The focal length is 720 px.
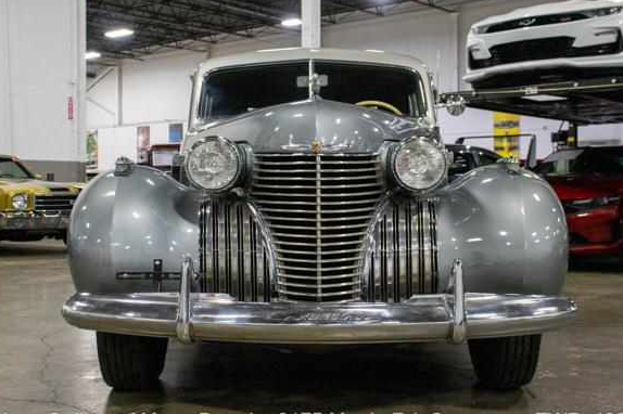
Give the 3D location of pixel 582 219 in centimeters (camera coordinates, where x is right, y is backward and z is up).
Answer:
(285, -763, -13)

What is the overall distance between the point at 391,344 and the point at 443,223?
0.54m

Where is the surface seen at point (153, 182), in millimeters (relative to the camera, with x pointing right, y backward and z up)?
(-701, -3205, 108)

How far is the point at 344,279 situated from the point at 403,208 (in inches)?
15.5

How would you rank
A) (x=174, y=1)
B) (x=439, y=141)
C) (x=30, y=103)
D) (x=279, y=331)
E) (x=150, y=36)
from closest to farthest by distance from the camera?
(x=279, y=331) → (x=439, y=141) → (x=30, y=103) → (x=174, y=1) → (x=150, y=36)

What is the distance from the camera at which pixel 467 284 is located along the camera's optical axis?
2.94 m

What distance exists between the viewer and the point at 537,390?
134 inches

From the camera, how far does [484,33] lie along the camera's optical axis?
790 centimetres

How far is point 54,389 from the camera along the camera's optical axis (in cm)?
344

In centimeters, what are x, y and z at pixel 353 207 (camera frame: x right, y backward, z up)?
(18, -303, 0)

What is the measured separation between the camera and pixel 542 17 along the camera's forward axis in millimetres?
7428

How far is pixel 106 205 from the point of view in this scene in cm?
304

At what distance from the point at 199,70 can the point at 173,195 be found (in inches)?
55.0

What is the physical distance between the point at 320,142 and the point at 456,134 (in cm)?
1914

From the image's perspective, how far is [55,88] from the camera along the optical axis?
44.6ft

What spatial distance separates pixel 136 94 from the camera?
104ft

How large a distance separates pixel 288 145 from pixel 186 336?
91 centimetres

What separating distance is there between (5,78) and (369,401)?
11676 millimetres

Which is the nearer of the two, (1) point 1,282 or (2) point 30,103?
(1) point 1,282

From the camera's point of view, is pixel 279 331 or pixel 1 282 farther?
pixel 1 282

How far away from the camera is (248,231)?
300 cm

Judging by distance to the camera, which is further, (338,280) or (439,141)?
(439,141)

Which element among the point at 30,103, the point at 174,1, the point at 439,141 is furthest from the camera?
the point at 174,1
